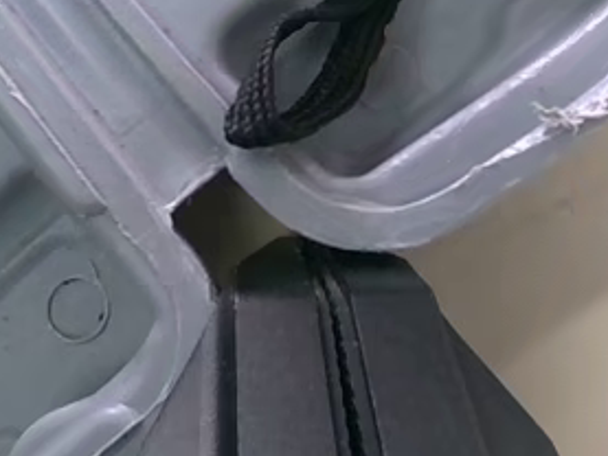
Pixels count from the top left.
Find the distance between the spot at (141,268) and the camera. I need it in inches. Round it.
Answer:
3 inches
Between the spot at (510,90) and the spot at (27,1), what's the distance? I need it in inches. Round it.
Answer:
2 inches
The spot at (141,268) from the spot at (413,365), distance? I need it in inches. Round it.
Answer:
1 inch
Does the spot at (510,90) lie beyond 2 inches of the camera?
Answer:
yes
